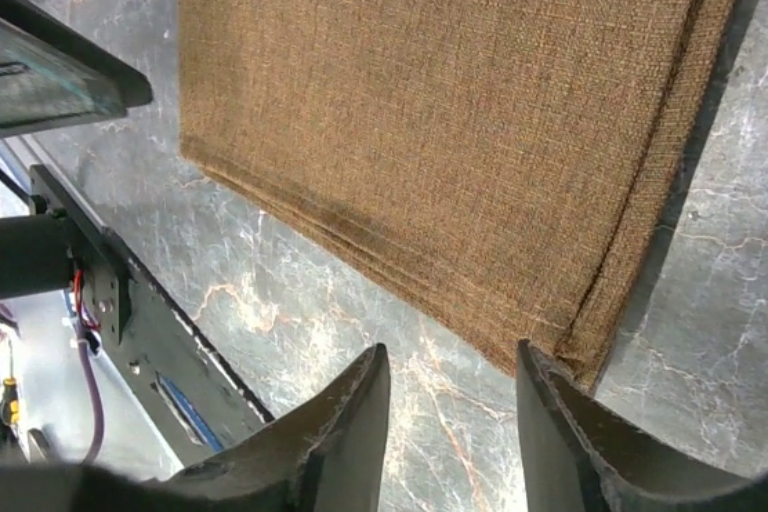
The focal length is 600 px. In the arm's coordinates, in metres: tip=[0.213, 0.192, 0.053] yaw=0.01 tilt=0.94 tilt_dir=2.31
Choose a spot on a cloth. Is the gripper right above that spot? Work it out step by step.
Cloth: at (438, 102)
Where the gripper would land: (544, 322)
Offset right in the image ≈ -0.045 m
Offset up in the image ≈ 0.064 m
Image right, in the arm's axes = (cos(yaw), sin(yaw)) = (cos(0.01), sin(0.01)) = (1.000, 0.010)
Image up, in the arm's axes = (-sin(yaw), cos(yaw)) = (-0.010, 1.000)
Move = offset right × image right + offset up × image up = -0.045 × (1.000, 0.010) + 0.064 × (-0.010, 1.000) = (-0.046, 0.064) m
New position = tip + move = (0.213, 0.192) + (-0.046, 0.064) = (0.167, 0.256) m
Distance to move = √((-0.046)² + 0.064²) = 0.079 m
Lined up (within 0.02 m)? 0.079 ≥ 0.02, so no
